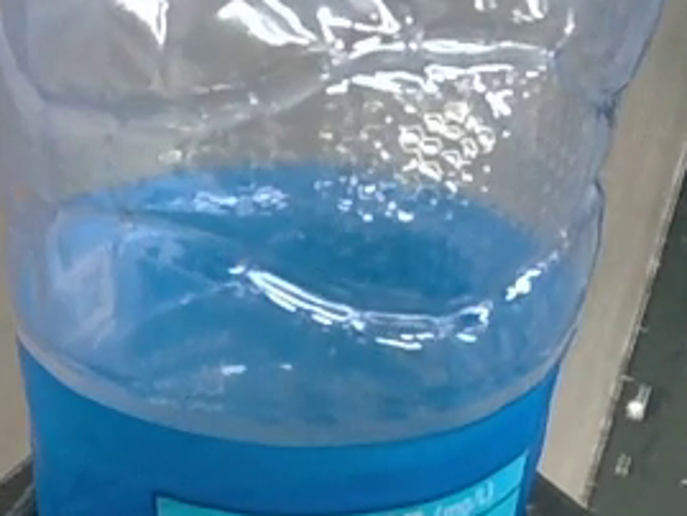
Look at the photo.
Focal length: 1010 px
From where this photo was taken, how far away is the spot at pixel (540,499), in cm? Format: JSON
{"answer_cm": 10.3}

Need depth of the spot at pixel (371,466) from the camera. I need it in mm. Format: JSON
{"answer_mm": 73}

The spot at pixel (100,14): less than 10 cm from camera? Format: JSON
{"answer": true}

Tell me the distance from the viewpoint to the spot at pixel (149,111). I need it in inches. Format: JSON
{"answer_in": 2.9}

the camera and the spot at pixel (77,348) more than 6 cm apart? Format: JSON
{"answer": true}

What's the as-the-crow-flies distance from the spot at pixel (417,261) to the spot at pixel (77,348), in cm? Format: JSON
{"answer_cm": 2.6}

